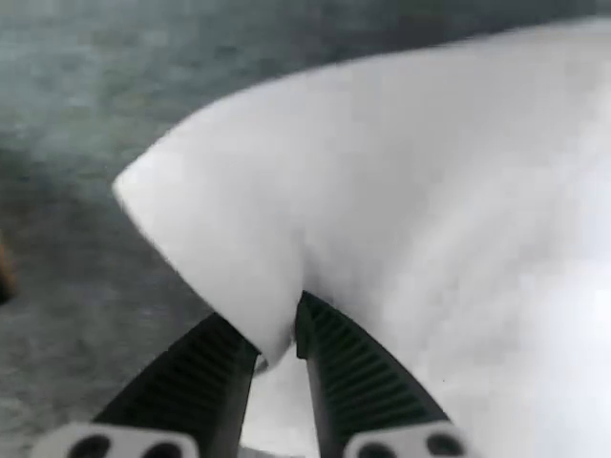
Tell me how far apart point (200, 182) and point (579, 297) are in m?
0.11

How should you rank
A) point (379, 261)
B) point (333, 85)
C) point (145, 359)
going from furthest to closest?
point (145, 359), point (379, 261), point (333, 85)

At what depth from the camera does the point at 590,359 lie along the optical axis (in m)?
0.13

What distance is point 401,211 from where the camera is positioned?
0.369 feet

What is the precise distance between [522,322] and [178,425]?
0.327 ft

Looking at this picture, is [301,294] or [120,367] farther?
[120,367]

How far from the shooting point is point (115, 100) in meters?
0.10

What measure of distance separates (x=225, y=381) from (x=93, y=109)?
0.07 m

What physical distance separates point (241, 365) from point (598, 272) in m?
0.10

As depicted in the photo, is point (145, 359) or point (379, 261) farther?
point (145, 359)

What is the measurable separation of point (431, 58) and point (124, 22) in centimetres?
6.5

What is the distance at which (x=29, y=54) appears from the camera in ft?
0.31

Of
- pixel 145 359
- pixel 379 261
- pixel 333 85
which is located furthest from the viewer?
pixel 145 359

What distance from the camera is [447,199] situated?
11.0 centimetres

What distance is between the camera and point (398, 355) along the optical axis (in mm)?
134

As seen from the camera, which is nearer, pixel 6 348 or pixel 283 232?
pixel 283 232

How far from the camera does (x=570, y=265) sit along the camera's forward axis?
11.8 centimetres

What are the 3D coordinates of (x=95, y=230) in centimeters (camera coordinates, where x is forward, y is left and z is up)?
(11.8, 6.0, 0.0)

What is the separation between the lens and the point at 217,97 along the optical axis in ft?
0.32

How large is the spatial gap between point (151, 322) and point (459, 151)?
104mm

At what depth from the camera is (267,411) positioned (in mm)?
144

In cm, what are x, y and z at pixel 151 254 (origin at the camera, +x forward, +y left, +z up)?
(12.3, 4.6, -0.7)

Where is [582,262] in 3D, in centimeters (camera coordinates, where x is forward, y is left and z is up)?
(11.7, -7.2, -0.9)
